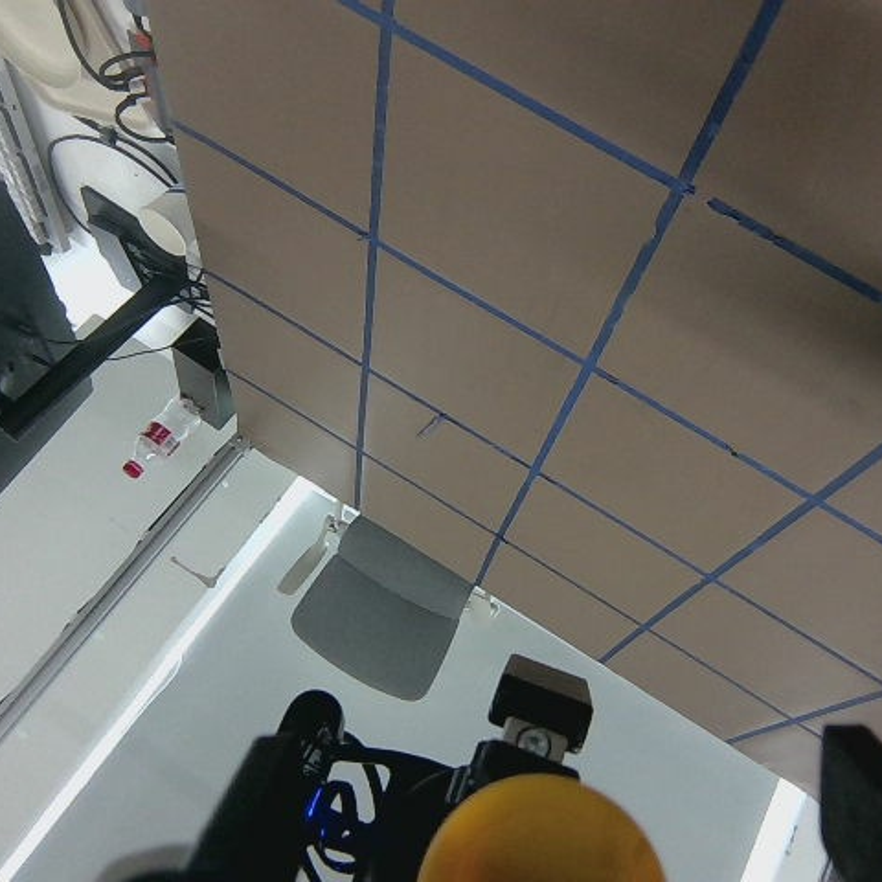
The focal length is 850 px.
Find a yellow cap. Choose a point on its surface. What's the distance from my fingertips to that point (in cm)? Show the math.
Where the fingertips would meet: at (555, 748), depth ~ 16.0 cm
Yellow cap: at (535, 827), depth ~ 16.2 cm
Ahead = object depth - fingertip depth = 16.2 - 16.0 = 0.2 cm
Right of the fingertips ~ -0.4 cm
Down from the fingertips ~ 1.6 cm
Straight-line distance = sqrt(ahead**2 + right**2 + down**2) = sqrt(0.2**2 + (-0.4)**2 + 1.6**2) = 1.7 cm
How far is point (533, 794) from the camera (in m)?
0.168
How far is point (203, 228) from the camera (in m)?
0.974
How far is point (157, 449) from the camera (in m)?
1.485
